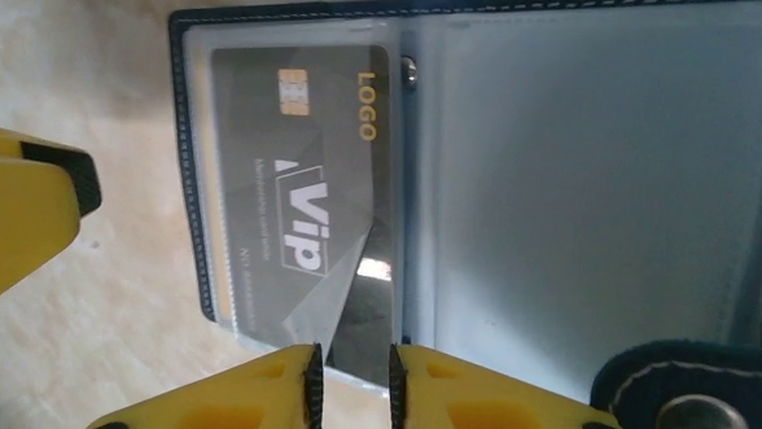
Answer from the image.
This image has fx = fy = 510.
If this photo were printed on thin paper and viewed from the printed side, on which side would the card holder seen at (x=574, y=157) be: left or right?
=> right
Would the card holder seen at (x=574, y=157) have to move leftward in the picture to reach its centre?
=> yes
